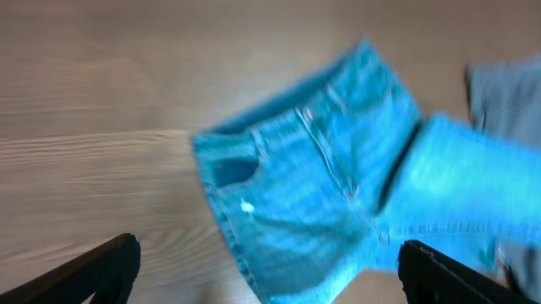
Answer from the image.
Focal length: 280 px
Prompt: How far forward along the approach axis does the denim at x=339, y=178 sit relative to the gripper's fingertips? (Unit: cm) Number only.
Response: 33.1

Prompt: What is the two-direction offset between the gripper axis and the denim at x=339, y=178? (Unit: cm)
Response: right 11.6 / down 17.4

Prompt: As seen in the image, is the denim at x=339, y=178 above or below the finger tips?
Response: above

